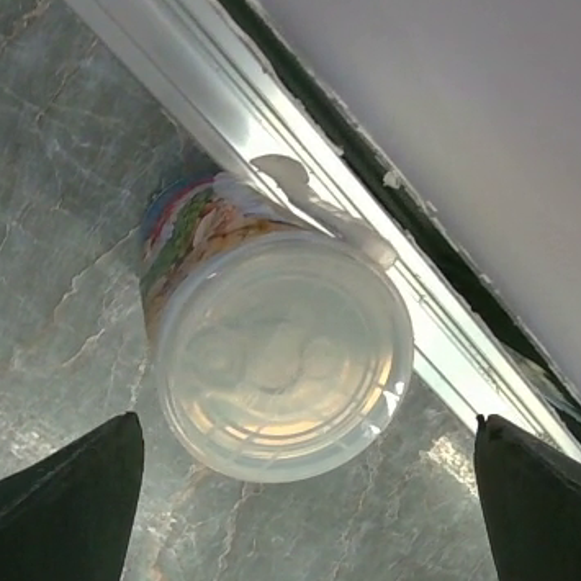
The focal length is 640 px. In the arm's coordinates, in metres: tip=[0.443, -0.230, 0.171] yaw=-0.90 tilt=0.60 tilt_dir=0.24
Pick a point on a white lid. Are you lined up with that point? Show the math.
White lid: at (283, 354)
Where the gripper would land if lowered straight down: (289, 408)
Gap right in the image ≈ -0.001 m
Gap up in the image ≈ 0.015 m
Image right, in the arm's axes = (cos(yaw), sin(yaw)) = (cos(-0.90), sin(-0.90)) = (0.622, -0.783)
Image up, in the arm's axes = (-sin(yaw), cos(yaw)) = (0.783, 0.622)
Move = gap right · image right + gap up · image up = -0.001 · (0.622, -0.783) + 0.015 · (0.783, 0.622) = (0.011, 0.010) m
Goal = tip + move = (0.443, -0.230) + (0.011, 0.010) = (0.454, -0.220) m
Distance to move = √(0.011² + 0.010²) = 0.015 m
Lined up (within 0.02 m)? 0.015 < 0.02, so yes
